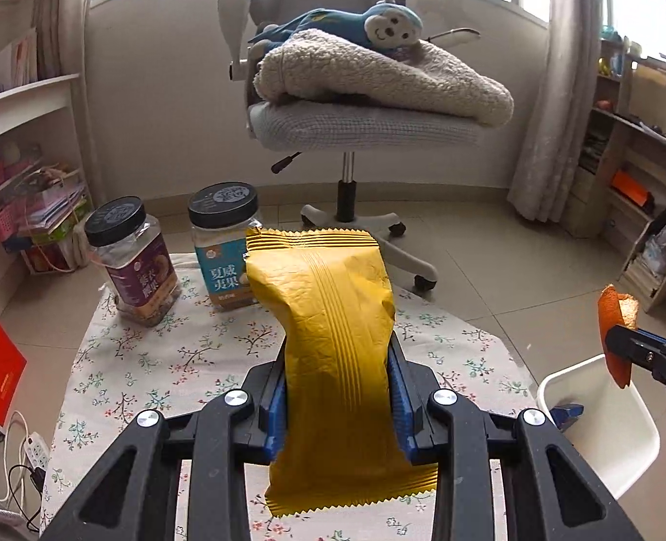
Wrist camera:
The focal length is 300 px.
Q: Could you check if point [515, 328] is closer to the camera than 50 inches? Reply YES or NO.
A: YES
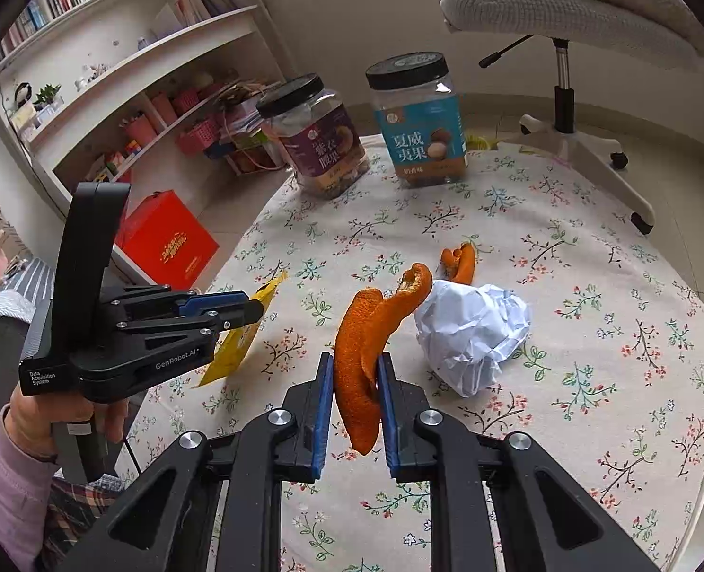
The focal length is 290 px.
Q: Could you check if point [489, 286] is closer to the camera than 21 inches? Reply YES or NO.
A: YES
